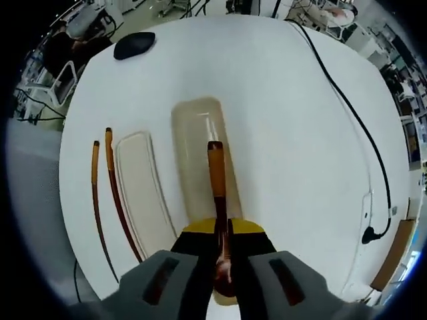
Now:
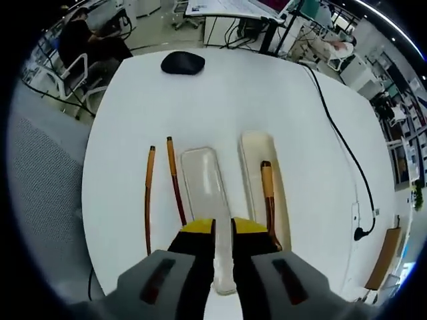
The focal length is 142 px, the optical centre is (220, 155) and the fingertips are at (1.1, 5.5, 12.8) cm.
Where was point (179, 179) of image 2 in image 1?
[116, 173]
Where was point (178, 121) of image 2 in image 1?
[123, 106]
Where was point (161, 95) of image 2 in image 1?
[111, 83]
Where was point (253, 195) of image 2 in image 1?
[187, 179]
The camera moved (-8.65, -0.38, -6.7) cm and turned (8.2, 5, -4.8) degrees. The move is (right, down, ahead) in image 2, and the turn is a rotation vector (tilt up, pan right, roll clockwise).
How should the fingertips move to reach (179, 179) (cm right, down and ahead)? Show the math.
Match in image 1: (116, 173)
Lens distortion: too large to triangulate
Depth ≈ 19.3 cm
Right of the camera ≈ -5.8 cm
Down from the camera ≈ 3.3 cm
From the fingertips = (right, down, depth) - fingertips = (-5.8, 3.3, 19.3) - (1.1, 5.5, 12.8) = (-6.9, -2.2, 6.5) cm
Between the fingers? no
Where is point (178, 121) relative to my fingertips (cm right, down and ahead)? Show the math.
Match in image 1: (123, 106)
Lens distortion: too large to triangulate
Depth ≈ 22.2 cm
Right of the camera ≈ -7.0 cm
Down from the camera ≈ -5.8 cm
From the fingertips = (right, down, depth) - fingertips = (-7.0, -5.8, 22.2) - (1.1, 5.5, 12.8) = (-8.1, -11.3, 9.4) cm
Between the fingers? no
